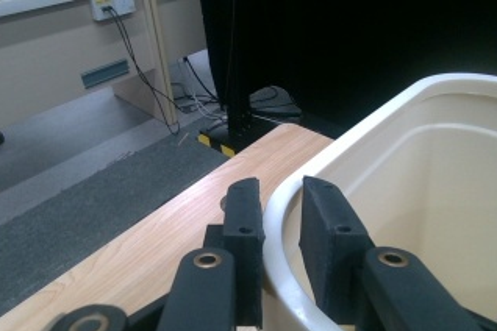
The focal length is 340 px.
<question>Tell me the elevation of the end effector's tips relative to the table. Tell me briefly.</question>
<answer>The tips are 0.293 m up.</answer>
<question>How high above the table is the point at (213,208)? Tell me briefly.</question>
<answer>It's 0.000 m up.</answer>
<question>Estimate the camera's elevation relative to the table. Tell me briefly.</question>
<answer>The camera is at 0.375 m.</answer>
